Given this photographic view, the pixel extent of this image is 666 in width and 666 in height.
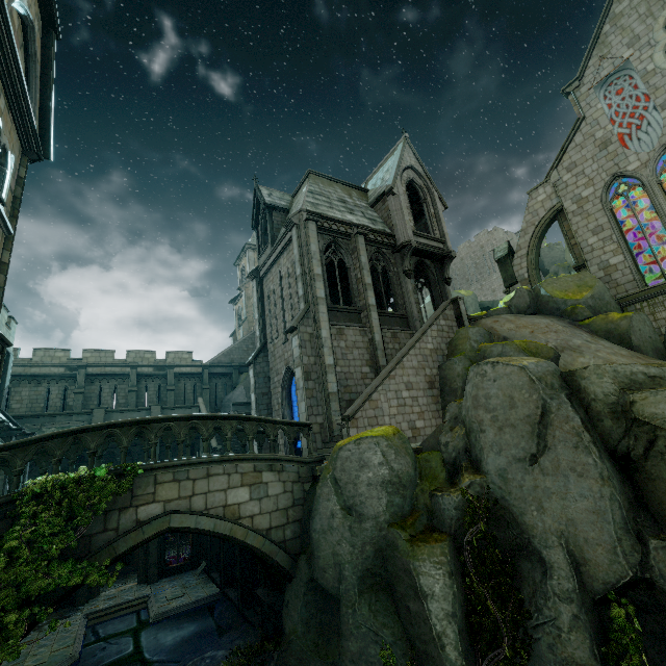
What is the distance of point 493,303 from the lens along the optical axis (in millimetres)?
44000

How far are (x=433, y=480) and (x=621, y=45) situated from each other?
26.9m

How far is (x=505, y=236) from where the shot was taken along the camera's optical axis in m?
52.7

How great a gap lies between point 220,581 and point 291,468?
12.1 m

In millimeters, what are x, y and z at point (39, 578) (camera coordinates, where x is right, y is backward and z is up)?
(-5962, -6754, -4970)

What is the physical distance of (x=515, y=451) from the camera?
7980 mm

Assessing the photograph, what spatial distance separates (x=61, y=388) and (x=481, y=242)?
5529 cm

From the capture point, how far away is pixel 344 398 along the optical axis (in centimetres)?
1584

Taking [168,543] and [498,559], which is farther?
[168,543]

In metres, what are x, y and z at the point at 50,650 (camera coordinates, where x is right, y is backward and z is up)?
(-11.97, -14.11, -13.47)

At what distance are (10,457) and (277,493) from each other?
6.51 m

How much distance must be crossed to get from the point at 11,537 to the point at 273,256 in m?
17.6

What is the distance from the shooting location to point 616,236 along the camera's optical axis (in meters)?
18.9

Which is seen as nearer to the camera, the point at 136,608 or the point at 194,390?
the point at 136,608

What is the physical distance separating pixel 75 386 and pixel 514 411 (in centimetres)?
3021

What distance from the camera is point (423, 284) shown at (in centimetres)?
2495

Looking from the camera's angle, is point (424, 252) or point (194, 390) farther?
point (194, 390)

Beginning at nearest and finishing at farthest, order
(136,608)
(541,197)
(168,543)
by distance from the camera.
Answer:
1. (136,608)
2. (541,197)
3. (168,543)

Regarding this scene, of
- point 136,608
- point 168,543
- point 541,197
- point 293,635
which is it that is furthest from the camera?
point 168,543

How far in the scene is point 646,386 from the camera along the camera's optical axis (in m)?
7.22

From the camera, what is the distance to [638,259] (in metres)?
25.3

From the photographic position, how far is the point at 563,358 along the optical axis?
1373cm

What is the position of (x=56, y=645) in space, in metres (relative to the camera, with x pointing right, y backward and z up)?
(-11.96, -14.41, -13.54)
